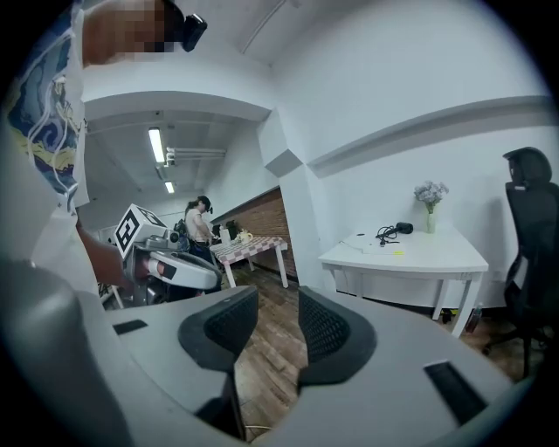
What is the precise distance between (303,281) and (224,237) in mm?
1372

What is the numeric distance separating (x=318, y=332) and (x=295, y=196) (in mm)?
1417

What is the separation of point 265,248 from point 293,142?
1320mm

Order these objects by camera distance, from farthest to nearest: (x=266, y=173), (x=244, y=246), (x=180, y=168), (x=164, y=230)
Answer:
1. (x=180, y=168)
2. (x=266, y=173)
3. (x=244, y=246)
4. (x=164, y=230)

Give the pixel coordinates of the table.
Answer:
[427, 257]

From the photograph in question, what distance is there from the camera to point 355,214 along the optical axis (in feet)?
3.693

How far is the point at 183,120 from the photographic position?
181.5cm

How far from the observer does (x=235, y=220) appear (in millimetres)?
3744

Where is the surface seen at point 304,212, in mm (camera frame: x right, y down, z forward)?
(267, -100, 1376)

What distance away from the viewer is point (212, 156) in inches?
122.30

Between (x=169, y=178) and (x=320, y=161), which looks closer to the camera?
(x=320, y=161)

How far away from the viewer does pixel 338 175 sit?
1184 mm

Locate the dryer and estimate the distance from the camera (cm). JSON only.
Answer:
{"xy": [401, 228], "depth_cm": 75.2}

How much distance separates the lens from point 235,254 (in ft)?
4.861

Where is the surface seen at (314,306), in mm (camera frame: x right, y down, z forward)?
(24, 59, 81)

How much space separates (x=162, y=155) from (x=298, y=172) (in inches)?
131.84

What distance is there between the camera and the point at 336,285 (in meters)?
1.362

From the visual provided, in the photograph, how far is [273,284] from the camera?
211.2cm

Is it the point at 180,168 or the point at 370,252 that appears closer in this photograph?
the point at 370,252
